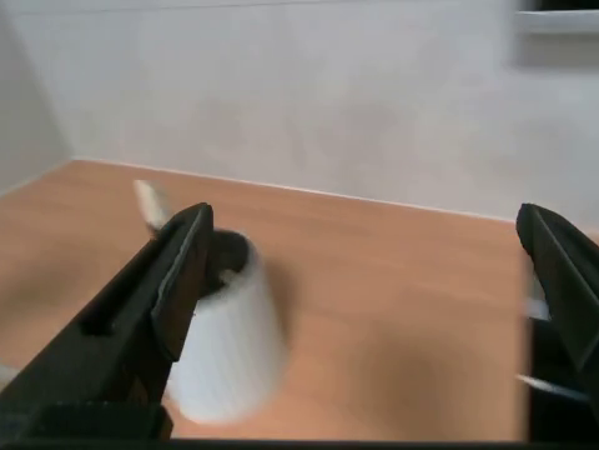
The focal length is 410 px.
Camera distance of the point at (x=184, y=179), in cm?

105.9 cm

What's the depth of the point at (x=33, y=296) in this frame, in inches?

29.6 in

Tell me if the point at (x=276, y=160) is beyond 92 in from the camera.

Nope

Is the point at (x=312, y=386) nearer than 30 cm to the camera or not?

Nope

